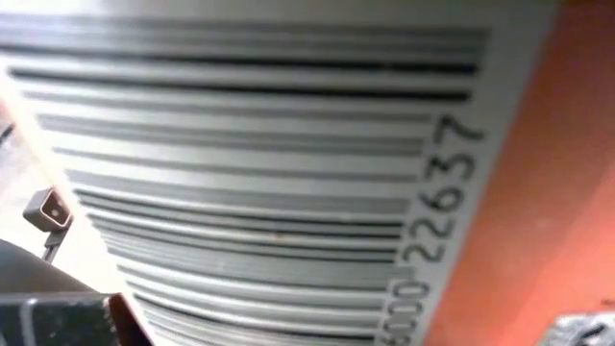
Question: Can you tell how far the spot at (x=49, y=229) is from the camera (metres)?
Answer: 0.43 m

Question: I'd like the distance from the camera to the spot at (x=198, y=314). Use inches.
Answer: 1 in

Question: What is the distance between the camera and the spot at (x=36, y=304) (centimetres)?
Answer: 3 cm

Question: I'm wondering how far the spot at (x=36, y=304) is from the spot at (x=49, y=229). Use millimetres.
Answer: 522 mm

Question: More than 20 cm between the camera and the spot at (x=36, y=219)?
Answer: yes

